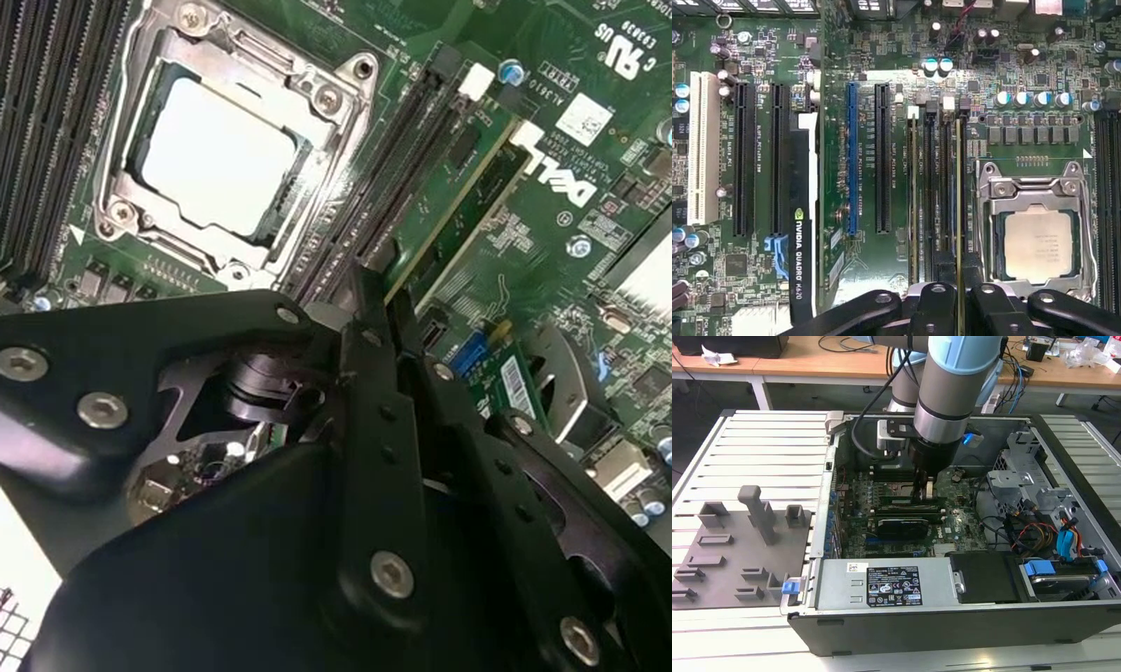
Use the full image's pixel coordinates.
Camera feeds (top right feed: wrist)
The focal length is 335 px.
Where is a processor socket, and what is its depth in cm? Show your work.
Position in the image: (1034, 242)
Edges: (977, 231), (1091, 231)
Apparent size = 1091 - 977 = 114 px
Physical size ~ 7.4 cm
Distance = focal length * physical size / apparent size = 335 * 7.4 / 114 = 21.7 cm
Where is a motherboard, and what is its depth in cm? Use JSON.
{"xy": [1021, 75], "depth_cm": 21.9}
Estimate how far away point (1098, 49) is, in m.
0.22
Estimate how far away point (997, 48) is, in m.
0.21
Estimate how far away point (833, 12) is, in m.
0.15
